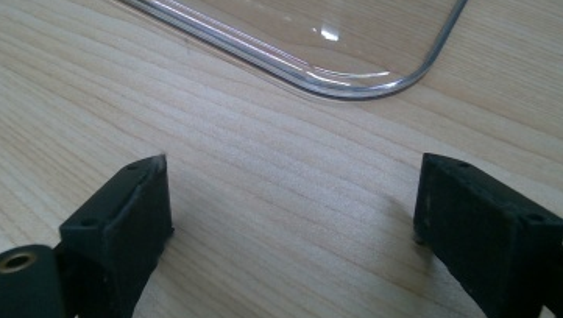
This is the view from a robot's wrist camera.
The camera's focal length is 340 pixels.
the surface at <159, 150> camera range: 4.5 inches
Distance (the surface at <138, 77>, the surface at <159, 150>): 1.4 inches
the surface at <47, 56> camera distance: 5.1 inches
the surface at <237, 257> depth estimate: 3.9 inches
